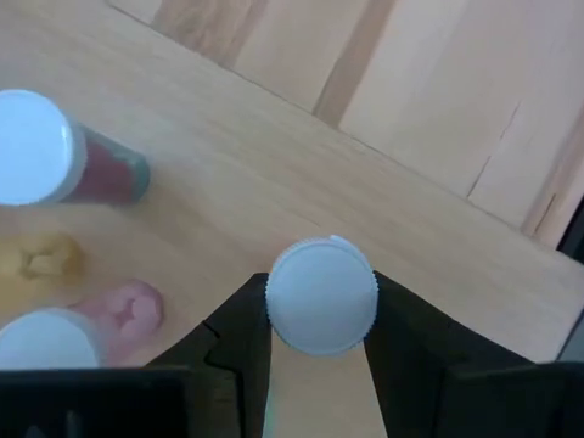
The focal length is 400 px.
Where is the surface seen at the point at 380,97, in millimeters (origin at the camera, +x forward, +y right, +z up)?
(196, 43, 60)

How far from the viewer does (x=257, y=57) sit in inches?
7.58

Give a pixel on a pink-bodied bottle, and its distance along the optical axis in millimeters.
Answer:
[18,150], 84 millimeters

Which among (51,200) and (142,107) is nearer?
(51,200)

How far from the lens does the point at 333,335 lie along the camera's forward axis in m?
0.089

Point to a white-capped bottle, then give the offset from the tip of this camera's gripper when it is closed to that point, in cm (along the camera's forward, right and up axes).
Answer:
[321, 296], offset (-2.0, 0.1, 0.3)

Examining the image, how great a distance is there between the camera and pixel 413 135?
197 mm

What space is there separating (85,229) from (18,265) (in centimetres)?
2.5

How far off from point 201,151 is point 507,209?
153mm

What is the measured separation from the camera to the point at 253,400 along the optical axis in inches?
2.80

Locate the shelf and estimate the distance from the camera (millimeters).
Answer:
(250, 159), 148 millimeters

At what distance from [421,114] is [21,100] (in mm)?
170

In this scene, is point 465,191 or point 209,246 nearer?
point 209,246

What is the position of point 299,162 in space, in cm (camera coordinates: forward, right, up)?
(14.9, 0.3, 2.1)

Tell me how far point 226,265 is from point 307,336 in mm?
66

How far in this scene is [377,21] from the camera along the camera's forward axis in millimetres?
196

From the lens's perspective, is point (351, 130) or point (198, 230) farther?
point (351, 130)

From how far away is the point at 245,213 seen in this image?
0.485ft

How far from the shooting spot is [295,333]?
8.9 cm

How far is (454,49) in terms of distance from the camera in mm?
198
